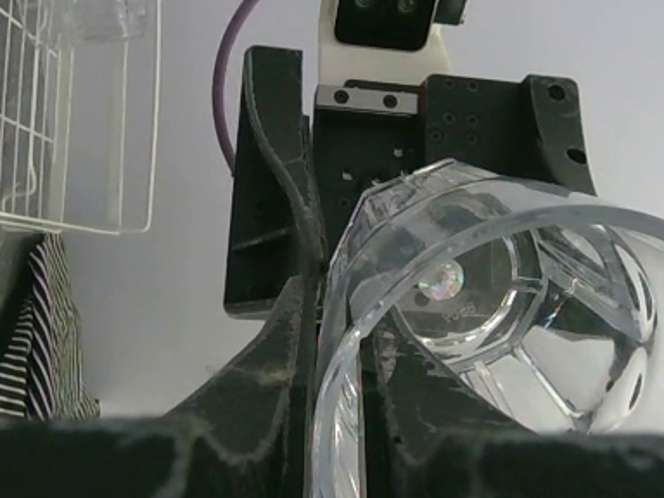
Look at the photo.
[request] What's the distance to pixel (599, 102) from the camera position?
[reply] 31.3 inches
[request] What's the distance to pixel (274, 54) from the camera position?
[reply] 9.7 inches
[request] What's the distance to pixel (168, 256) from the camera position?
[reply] 33.7 inches
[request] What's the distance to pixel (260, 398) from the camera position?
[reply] 3.3 inches
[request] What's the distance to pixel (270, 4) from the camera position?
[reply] 29.9 inches
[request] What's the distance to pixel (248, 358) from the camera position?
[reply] 3.8 inches
